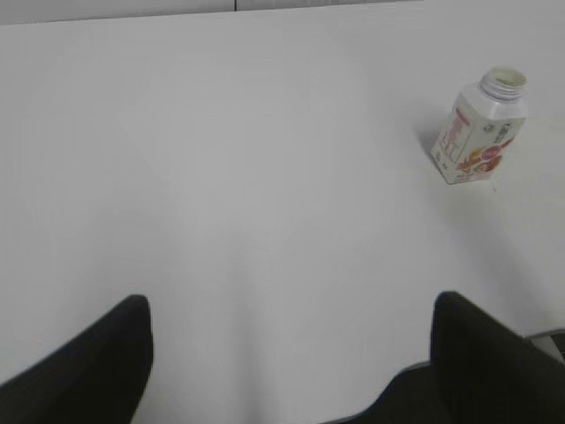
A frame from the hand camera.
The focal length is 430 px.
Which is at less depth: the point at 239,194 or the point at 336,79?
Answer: The point at 239,194.
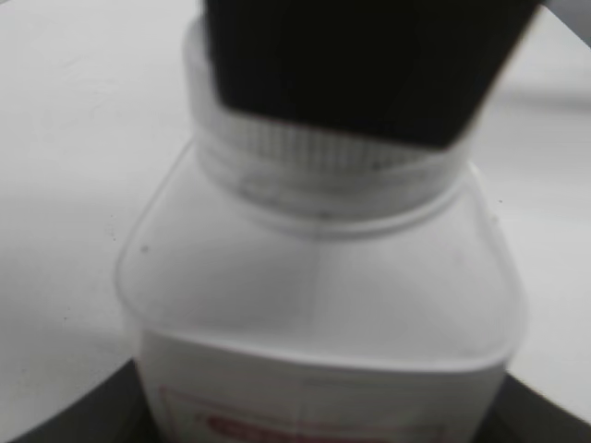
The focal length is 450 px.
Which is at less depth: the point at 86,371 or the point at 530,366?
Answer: The point at 86,371.
